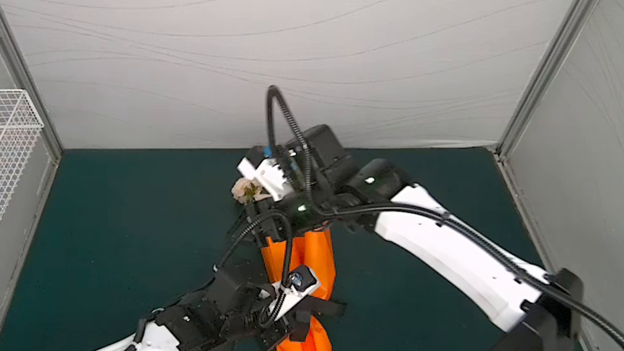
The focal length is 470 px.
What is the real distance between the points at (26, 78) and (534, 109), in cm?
120.1
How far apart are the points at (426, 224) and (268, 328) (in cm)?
31.2
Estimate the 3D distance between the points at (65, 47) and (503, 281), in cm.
95.9
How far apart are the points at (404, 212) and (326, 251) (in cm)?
40.9
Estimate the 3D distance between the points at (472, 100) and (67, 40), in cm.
96.1
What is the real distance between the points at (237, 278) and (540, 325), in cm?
34.5
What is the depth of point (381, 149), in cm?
124.2
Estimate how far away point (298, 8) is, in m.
0.96
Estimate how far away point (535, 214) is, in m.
1.17
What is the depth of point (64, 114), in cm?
117.7
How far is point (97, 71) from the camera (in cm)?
107.3
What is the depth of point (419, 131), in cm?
124.7
